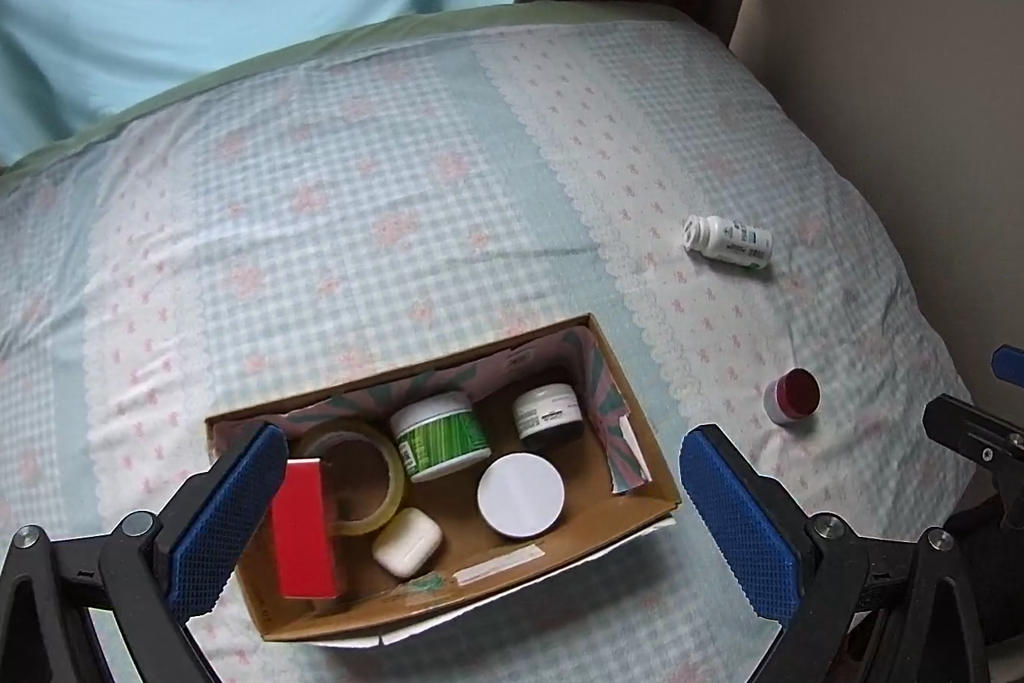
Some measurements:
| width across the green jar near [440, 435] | 6.7 centimetres |
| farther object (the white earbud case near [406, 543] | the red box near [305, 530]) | the white earbud case |
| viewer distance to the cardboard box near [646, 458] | 32.0 centimetres |
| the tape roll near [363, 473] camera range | 37.6 centimetres |
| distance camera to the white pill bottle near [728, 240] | 47.4 centimetres |
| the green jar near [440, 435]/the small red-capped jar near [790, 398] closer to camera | the green jar |
